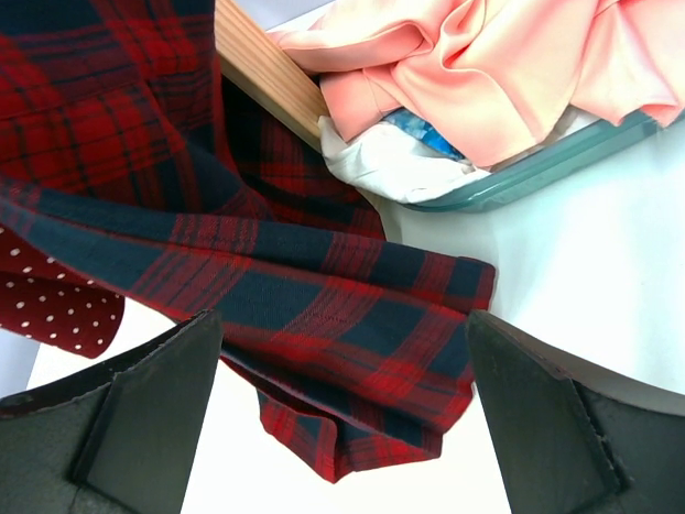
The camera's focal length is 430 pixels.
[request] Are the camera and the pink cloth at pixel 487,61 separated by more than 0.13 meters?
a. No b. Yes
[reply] b
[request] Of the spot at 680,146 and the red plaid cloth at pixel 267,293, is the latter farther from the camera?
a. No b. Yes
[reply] a
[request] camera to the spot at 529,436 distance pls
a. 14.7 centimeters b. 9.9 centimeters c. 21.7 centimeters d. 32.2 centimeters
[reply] b
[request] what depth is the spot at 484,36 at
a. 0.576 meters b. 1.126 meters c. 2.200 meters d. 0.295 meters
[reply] d
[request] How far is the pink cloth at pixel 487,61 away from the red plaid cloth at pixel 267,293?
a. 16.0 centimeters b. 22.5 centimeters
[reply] b
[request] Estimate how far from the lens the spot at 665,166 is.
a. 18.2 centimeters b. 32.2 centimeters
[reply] b
